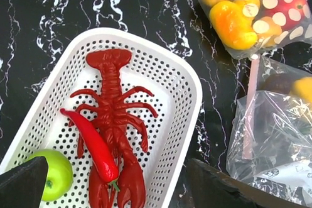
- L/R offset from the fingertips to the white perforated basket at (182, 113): right 11 centimeters
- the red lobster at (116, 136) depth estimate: 41 centimeters
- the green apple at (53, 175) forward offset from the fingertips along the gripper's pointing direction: 10 centimeters
